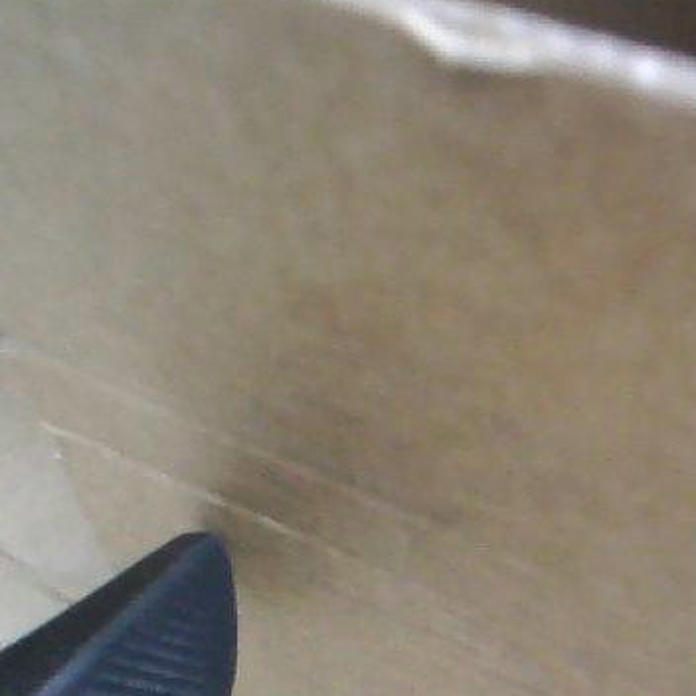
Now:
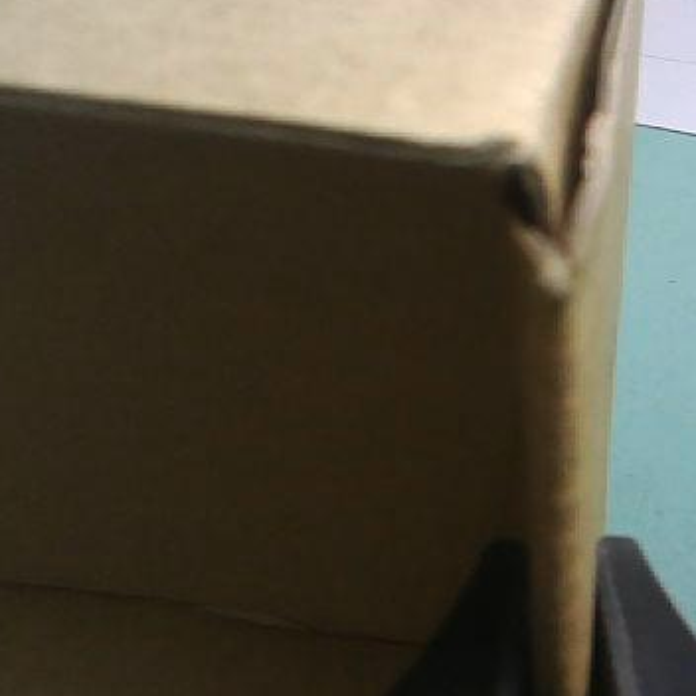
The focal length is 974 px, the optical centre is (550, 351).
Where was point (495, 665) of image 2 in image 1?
on the gripper
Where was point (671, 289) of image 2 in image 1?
out of view
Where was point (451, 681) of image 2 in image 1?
on the gripper
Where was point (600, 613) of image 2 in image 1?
on the gripper
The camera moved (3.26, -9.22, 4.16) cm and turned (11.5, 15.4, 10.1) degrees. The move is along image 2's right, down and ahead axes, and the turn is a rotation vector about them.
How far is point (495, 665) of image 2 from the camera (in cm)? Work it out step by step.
Match in image 1: it moves with the camera, so can't triangulate
Estimated depth ≈ 8.8 cm
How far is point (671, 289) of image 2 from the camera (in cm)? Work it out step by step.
Match in image 1: out of view, so can't triangulate
Estimated depth ≈ 41.3 cm
